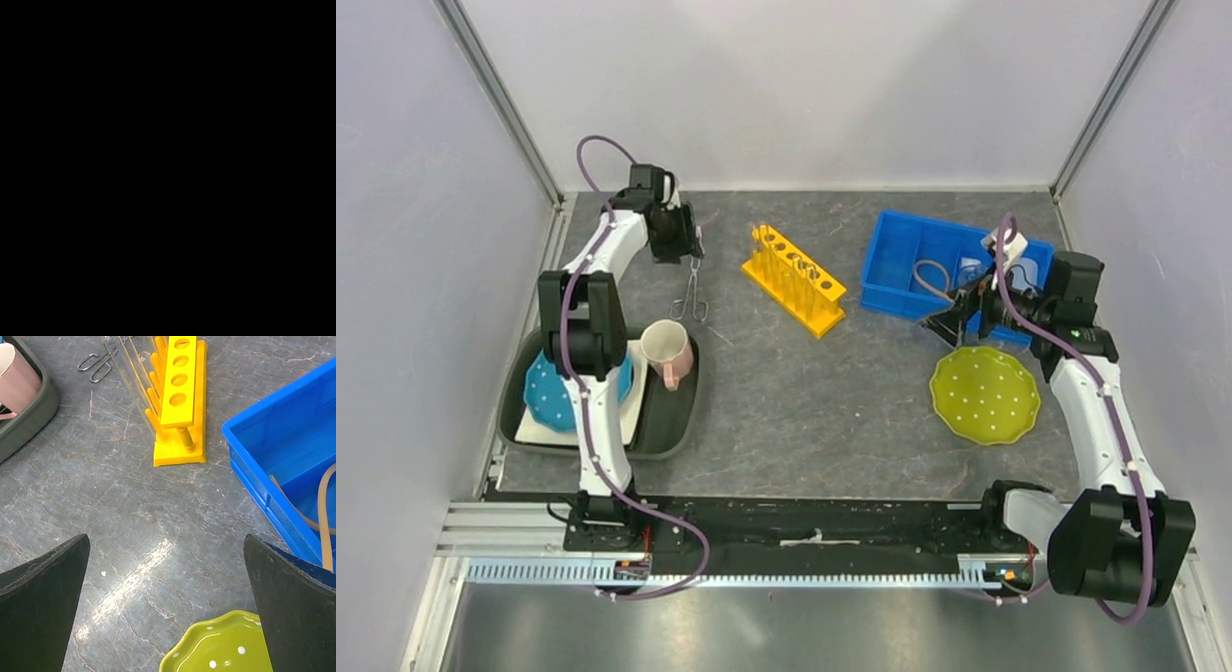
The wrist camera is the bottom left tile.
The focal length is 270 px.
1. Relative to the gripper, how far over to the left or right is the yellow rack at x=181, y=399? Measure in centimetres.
1.9 to the right
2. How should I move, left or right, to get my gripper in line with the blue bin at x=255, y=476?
right
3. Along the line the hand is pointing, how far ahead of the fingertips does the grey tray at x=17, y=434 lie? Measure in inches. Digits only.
12.4
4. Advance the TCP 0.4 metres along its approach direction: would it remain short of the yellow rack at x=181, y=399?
no
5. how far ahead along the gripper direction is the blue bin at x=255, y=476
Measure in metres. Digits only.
0.122
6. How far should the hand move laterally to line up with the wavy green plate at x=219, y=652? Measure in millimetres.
57 to the right
